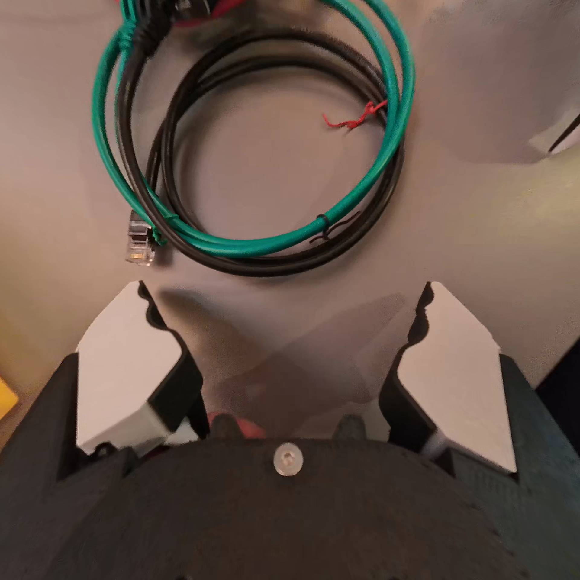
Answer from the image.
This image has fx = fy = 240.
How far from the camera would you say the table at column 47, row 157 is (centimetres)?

Approx. 14.5 cm.

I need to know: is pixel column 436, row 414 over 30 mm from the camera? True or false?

True.

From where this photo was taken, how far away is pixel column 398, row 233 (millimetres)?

Approx. 142 mm.

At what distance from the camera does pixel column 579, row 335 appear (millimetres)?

Approx. 139 mm.

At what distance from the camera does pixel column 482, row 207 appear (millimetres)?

Approx. 143 mm.

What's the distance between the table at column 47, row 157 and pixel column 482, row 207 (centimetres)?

Approx. 26.0 cm.

